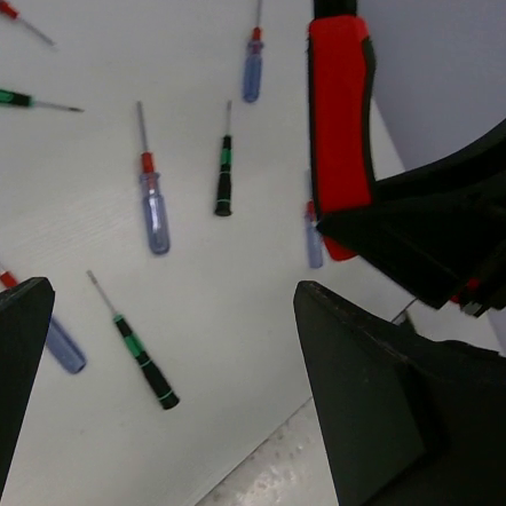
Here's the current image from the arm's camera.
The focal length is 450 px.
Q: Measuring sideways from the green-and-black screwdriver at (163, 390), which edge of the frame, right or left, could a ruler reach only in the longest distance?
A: right
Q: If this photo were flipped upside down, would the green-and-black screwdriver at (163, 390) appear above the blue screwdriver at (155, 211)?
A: yes
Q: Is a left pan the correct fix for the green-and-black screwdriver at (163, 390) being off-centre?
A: yes
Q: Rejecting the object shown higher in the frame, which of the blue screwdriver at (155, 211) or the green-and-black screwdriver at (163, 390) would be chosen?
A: the green-and-black screwdriver
